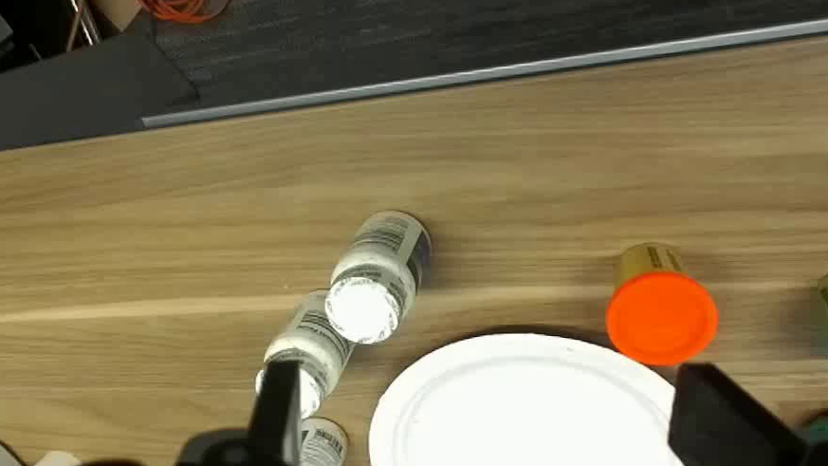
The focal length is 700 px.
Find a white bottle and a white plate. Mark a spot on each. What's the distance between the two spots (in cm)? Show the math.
White bottle: pixel (377, 278), depth ≈ 34.9 cm
White plate: pixel (521, 454), depth ≈ 47.7 cm
Offset in the image plane ≈ 15.6 cm
Depth offset = 47.7 - 34.9 = 12.8 cm
Total distance = √(offset in the image plane² + depth offset²) = √(15.6² + 12.8²) = 20.2 cm
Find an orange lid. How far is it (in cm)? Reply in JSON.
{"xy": [660, 307], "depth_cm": 34.8}
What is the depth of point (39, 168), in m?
0.47
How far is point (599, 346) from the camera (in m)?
0.40
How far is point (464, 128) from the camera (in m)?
0.38
